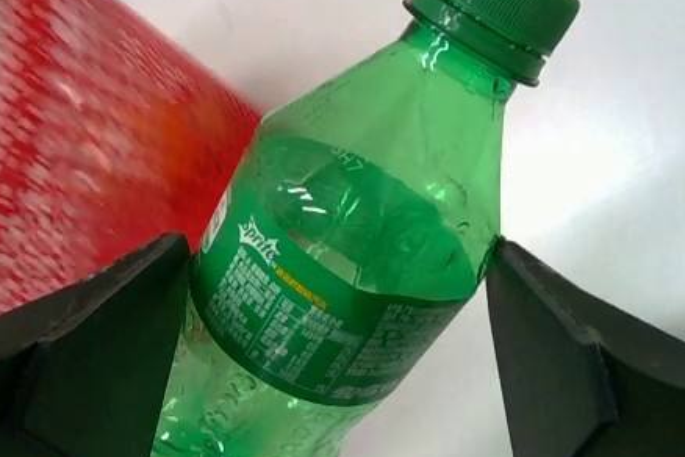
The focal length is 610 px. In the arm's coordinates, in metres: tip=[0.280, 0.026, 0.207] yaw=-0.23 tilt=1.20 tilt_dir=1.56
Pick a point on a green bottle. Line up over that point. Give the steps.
Green bottle: at (351, 257)
Going straight down, the gripper lands at: (337, 255)
Offset right in the picture: about 0.018 m
Offset up in the picture: about -0.005 m
Picture right, in the arm's axes = (cos(yaw), sin(yaw)) = (cos(-0.23), sin(-0.23)) = (0.974, -0.228)
Picture up, in the arm's axes = (-sin(yaw), cos(yaw)) = (0.228, 0.974)
Move = offset right * picture right + offset up * picture up = 0.018 * (0.974, -0.228) + (-0.005) * (0.228, 0.974) = (0.016, -0.009) m
New position = tip + move = (0.280, 0.026) + (0.016, -0.009) = (0.296, 0.017) m
Length of the move = sqrt(0.016^2 + (-0.009)^2) = 0.018 m
Already lined up (within 0.02 m)? 0.018 < 0.02, so yes
